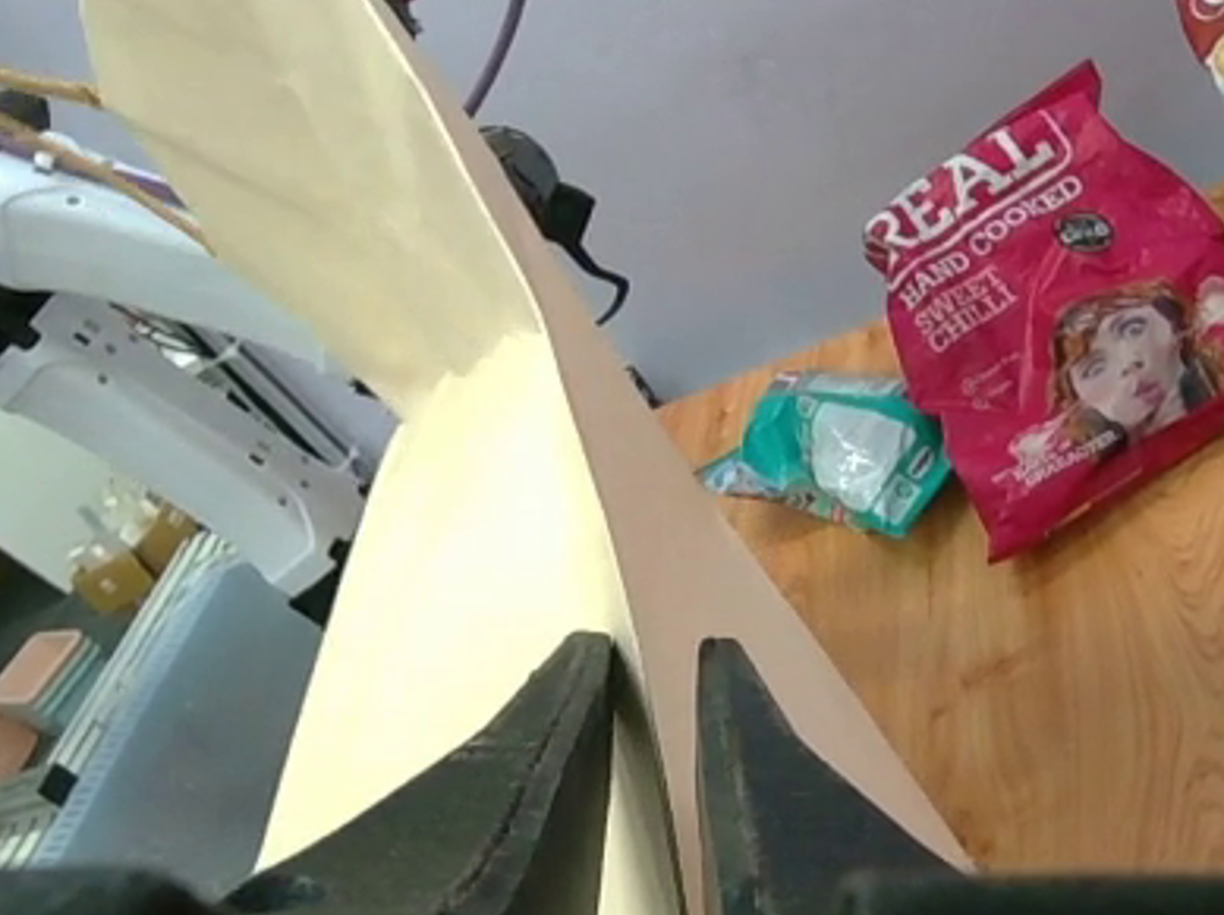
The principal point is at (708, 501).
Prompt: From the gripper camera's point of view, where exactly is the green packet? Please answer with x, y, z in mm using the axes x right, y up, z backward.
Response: 73, 30, -686

